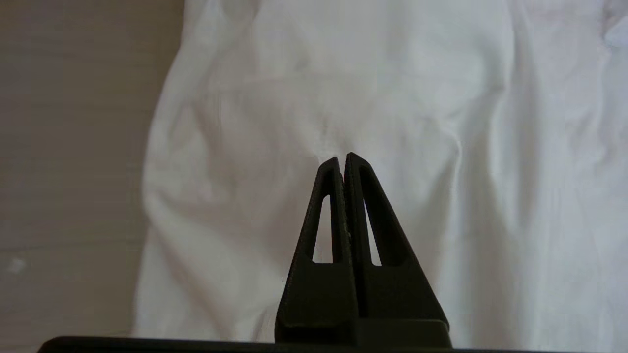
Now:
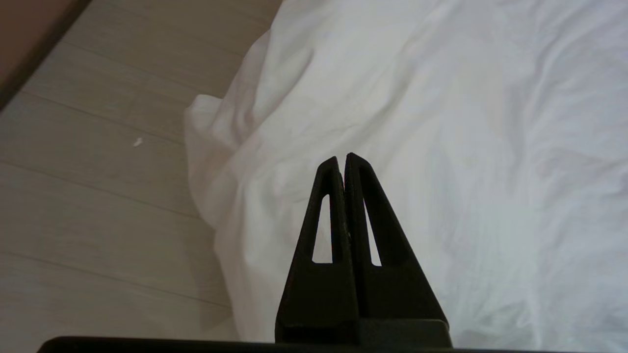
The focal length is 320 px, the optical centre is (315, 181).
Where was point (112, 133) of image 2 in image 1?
out of view
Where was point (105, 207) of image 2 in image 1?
out of view
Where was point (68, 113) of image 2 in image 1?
out of view
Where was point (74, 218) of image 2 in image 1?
out of view
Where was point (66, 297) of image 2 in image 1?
out of view
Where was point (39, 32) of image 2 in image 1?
out of view
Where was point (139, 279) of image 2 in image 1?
out of view
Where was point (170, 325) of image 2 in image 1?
out of view
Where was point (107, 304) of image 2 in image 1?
out of view
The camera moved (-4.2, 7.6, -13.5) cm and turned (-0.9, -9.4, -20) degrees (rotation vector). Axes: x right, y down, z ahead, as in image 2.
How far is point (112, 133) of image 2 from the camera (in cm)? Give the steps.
Same point in image 1: out of view, so can't triangulate
Depth: about 87.4 cm
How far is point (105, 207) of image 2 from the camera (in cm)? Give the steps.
Same point in image 1: out of view, so can't triangulate
Depth: about 80.5 cm
